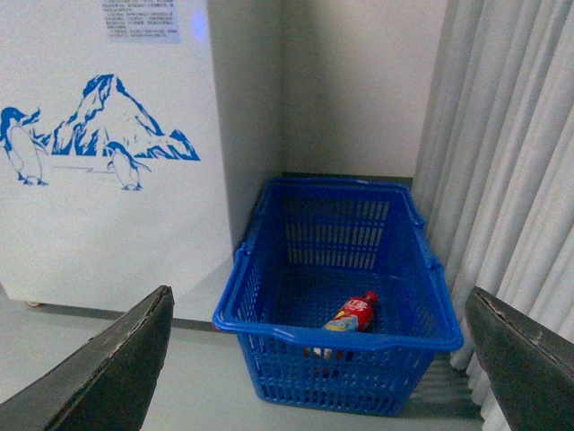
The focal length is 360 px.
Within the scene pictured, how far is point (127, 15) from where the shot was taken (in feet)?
1.444

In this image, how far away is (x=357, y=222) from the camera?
0.878 metres

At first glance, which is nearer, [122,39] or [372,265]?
[122,39]

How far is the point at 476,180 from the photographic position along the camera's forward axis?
61.0 centimetres

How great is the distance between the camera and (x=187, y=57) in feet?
1.505

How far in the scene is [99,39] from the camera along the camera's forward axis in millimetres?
458

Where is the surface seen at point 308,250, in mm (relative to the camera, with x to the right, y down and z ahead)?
(56, 78, 928)

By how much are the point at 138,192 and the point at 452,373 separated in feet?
2.207

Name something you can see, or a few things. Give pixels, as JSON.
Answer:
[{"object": "blue plastic mesh crate", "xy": [336, 228]}]

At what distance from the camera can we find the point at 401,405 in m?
0.593

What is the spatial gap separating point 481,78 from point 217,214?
48.5 cm

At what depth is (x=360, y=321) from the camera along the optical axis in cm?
74.3

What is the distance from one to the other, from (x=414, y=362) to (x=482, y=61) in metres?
0.487

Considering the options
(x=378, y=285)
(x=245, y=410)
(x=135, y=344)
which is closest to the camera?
(x=135, y=344)

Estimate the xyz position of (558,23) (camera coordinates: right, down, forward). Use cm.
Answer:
(31.0, -22.4, 40.6)

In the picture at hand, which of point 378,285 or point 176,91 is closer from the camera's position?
point 176,91

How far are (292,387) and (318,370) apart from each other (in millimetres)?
73

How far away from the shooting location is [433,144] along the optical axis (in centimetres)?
82.2
